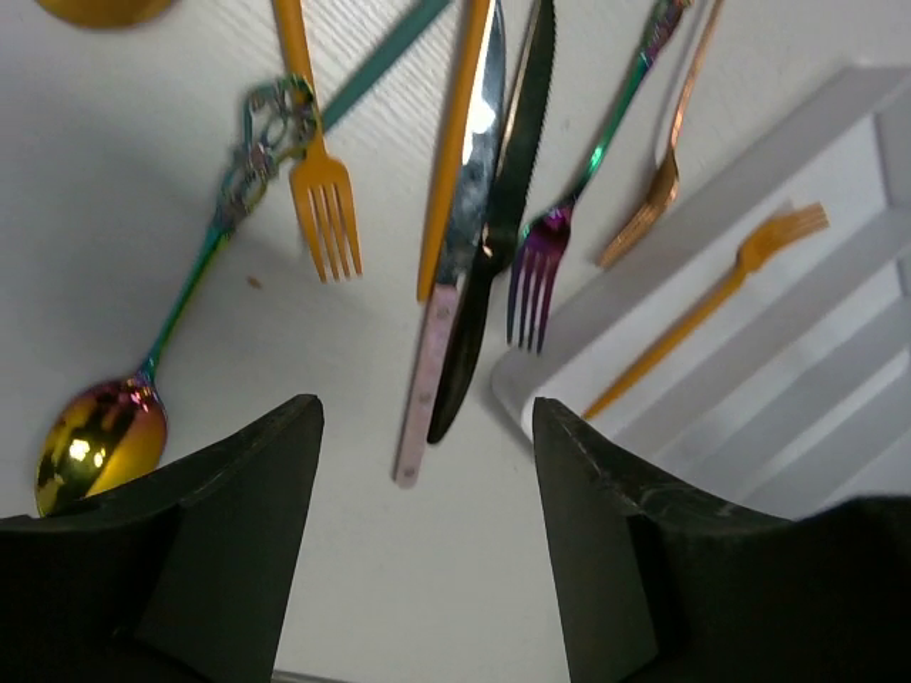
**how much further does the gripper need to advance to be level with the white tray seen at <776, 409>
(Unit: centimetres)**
It's 13.0 cm.

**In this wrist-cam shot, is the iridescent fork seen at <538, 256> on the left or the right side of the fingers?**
It's right for the iridescent fork seen at <538, 256>.

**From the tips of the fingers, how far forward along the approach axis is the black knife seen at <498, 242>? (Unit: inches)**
Around 4.7 in forward.

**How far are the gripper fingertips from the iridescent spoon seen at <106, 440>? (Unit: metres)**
About 0.151 m straight-line.

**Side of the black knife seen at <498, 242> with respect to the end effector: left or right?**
Right, I think.

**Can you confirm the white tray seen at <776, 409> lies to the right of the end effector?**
yes

